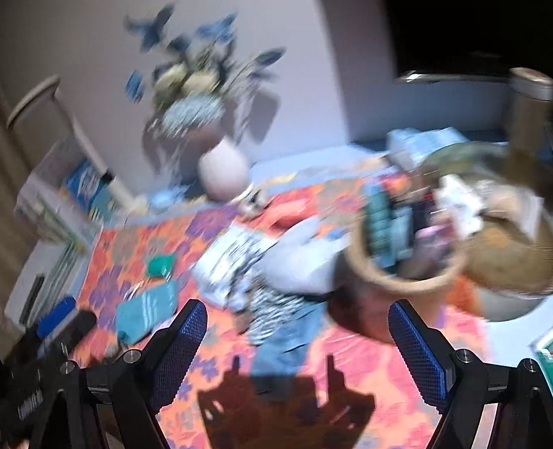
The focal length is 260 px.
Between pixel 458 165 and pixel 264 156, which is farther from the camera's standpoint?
pixel 264 156

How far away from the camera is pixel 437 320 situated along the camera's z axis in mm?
220

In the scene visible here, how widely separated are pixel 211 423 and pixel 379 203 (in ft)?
0.943

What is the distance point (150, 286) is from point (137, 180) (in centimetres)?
39.4

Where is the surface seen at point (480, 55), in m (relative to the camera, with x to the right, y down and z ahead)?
(0.314, -0.276, 0.242)

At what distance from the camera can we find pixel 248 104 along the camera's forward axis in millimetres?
487

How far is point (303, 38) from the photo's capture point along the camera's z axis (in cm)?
37.5

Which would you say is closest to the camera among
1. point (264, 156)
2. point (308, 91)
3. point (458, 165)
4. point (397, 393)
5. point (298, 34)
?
point (397, 393)

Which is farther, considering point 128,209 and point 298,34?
point 128,209

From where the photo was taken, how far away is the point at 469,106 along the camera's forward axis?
0.394 meters

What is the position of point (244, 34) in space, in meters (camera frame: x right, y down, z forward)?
(-0.066, -0.351, 0.377)

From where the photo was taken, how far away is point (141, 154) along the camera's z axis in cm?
59.8

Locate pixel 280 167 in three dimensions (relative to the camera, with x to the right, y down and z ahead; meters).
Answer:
(0.008, -0.121, 0.538)

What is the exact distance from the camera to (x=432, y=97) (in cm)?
40.7

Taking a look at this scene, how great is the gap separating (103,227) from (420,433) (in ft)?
2.478

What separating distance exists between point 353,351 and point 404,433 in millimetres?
106

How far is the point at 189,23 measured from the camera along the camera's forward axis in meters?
0.354

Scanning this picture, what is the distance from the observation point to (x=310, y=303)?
27.8 cm

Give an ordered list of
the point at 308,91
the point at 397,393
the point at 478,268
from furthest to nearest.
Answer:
the point at 308,91, the point at 478,268, the point at 397,393

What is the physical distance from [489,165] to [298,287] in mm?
371

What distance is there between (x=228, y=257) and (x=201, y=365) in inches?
5.76

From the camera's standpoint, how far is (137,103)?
1.611 ft

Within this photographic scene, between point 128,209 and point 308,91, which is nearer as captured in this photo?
point 308,91
